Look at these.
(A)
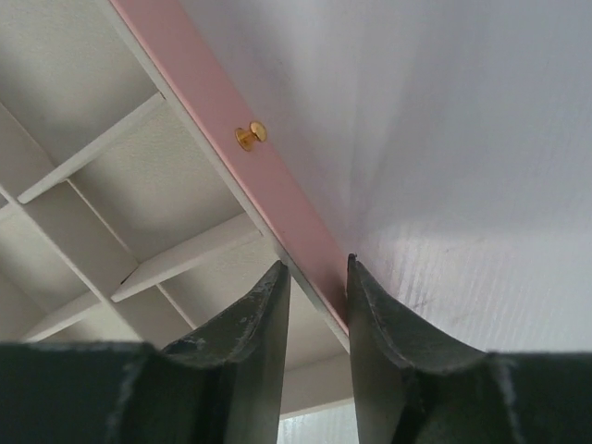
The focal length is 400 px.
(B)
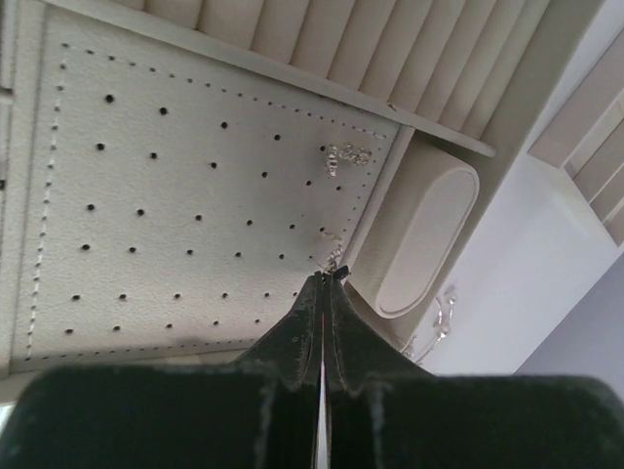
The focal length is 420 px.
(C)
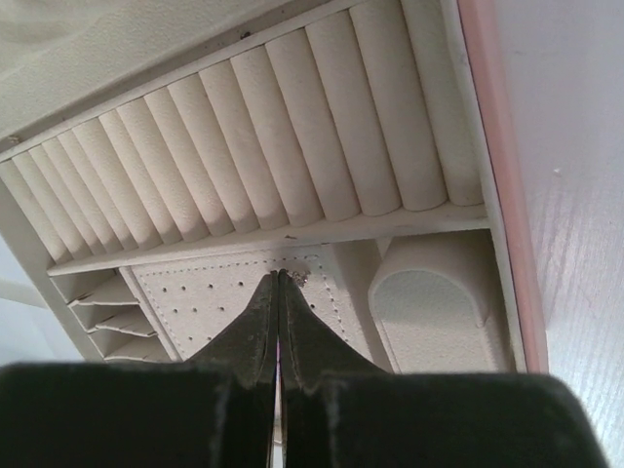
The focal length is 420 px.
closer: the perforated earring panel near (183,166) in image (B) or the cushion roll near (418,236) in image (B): The perforated earring panel
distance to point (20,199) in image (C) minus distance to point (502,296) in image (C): 80 mm
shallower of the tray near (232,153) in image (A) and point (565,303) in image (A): The tray near (232,153) in image (A)
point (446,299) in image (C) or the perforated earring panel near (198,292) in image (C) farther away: The perforated earring panel near (198,292) in image (C)
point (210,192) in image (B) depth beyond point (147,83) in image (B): 23 mm
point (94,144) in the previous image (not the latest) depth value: 100 mm
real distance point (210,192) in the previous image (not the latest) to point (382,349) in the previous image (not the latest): 67 mm
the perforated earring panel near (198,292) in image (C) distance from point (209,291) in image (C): 7 mm
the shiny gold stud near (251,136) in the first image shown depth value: 131 mm
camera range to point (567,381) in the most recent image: 219 mm
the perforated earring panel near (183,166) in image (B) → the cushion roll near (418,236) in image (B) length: 91 mm
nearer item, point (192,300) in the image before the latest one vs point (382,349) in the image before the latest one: Point (382,349) in the image before the latest one
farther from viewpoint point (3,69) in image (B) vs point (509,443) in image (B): Point (3,69) in image (B)
